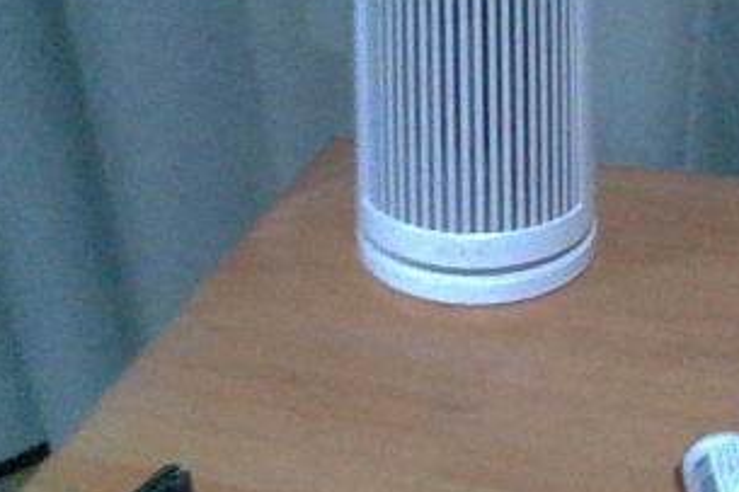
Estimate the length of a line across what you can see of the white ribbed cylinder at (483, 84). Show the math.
True size ≈ 10.8 cm
Edges: (354, 84), (587, 84)
Size in the image = 587 - 354 = 233 px
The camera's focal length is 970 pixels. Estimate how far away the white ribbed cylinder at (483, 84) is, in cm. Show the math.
Depth = focal length · true size / size in the image = 970 · 10.8 / 233 = 45.0 cm
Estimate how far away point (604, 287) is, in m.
0.486
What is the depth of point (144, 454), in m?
0.390
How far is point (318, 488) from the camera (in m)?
0.370
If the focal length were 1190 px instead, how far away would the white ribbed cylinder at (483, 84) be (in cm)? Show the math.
Depth = focal length · true size / size in the image = 1190 · 10.8 / 233 = 55.2 cm
